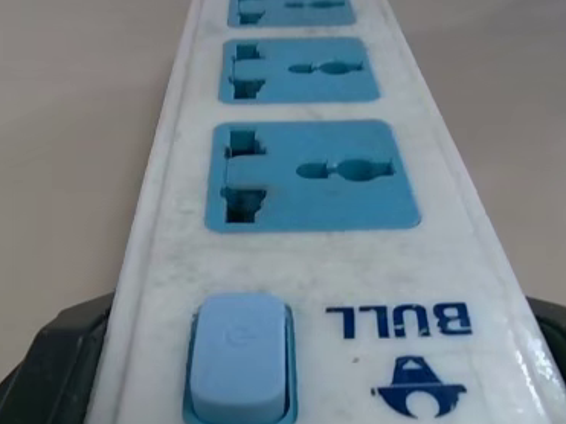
[request] what depth is the point at (492,231) at
Use a full sentence.
[reply] In this image, the depth of the point at (492,231) is roughly 8.7 cm.
[request] Report the depth value at the point at (321,220). Use a full sentence.
[reply] The point at (321,220) has a depth from the camera of 8.7 cm.
[request] Please determine how far apart the point at (321,220) and the point at (492,231) are. Reply in plain English.
[reply] Straight-line distance, the point at (321,220) to the point at (492,231): 2.4 cm.
[request] Give the depth of the point at (264,244) relative to the camera. Use a full sentence.
[reply] From the lens, the point at (264,244) is about 8.2 cm away.
[request] Verify: the point at (322,133) has smaller depth from the camera than the point at (553,308).
[reply] no
[request] I'd like the distance from the camera to the point at (286,406). Use a full sentence.
[reply] The scene depth at the point at (286,406) is 6.3 cm.
